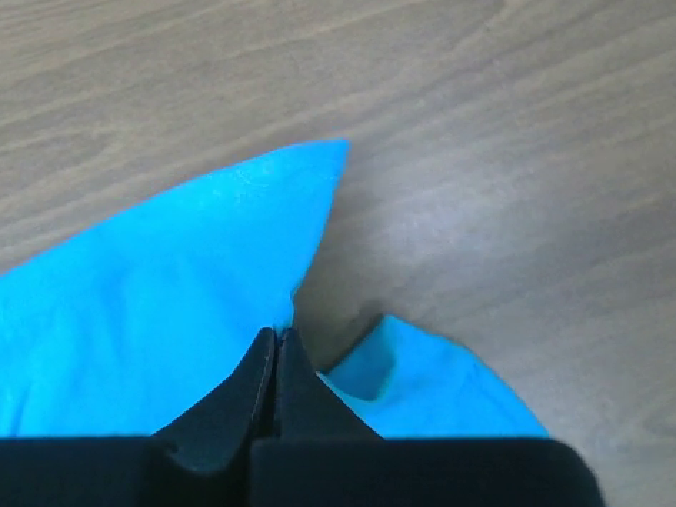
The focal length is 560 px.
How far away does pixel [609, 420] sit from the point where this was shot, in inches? 8.1 inches.
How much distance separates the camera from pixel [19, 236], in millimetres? 205 millimetres.
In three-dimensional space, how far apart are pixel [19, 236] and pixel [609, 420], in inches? 9.0 inches.
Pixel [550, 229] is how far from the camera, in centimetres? 20.4 centimetres.
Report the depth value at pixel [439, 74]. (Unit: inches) 8.0 inches.
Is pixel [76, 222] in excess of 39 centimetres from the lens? No.
